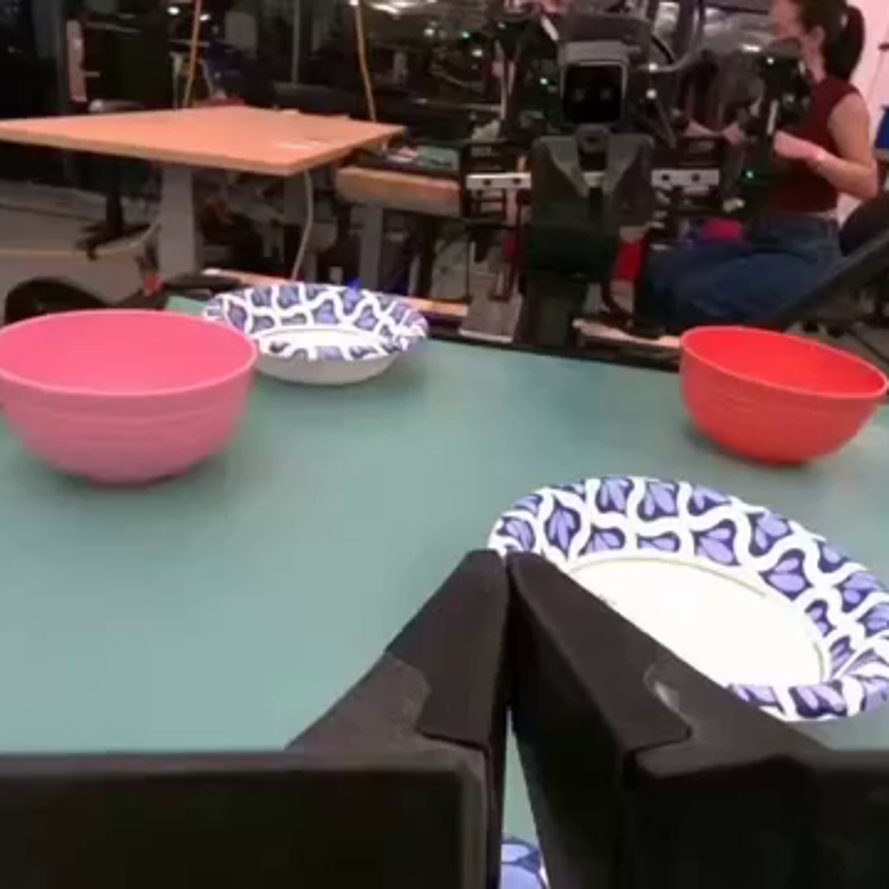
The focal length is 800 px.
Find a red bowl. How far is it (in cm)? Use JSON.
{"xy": [781, 393], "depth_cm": 54.9}
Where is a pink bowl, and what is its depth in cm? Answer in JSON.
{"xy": [156, 418], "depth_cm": 40.8}
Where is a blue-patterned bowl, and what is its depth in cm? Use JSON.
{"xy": [737, 588], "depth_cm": 40.9}
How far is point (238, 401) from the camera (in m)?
0.45
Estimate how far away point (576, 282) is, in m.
0.72
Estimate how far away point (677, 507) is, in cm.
42.6
